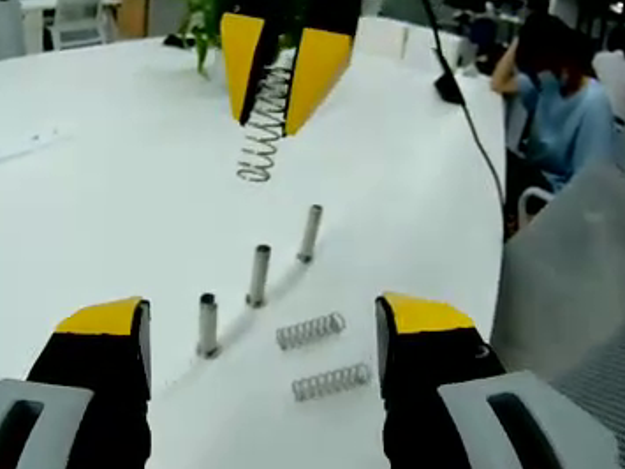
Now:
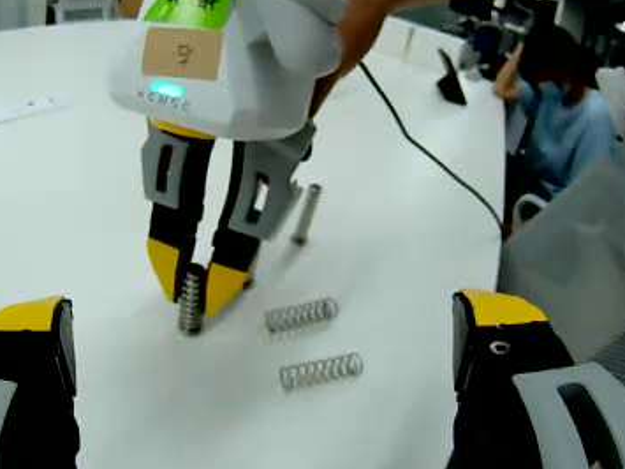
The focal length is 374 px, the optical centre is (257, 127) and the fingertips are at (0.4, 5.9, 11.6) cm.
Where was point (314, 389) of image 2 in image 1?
[326, 399]
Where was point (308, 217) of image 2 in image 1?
[313, 236]
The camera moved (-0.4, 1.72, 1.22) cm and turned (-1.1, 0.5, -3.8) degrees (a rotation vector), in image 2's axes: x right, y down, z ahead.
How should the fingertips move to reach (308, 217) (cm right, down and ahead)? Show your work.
Same point in image 1: (313, 236)
Lens distortion: too large to triangulate
Depth ≈ 31.5 cm
Right of the camera ≈ 4.4 cm
Down from the camera ≈ 7.8 cm
Offset = (right, down, depth) - fingertips = (4.4, 7.8, 31.5) - (0.4, 5.9, 11.6) = (4.0, 1.9, 19.9) cm
Between the fingers? no
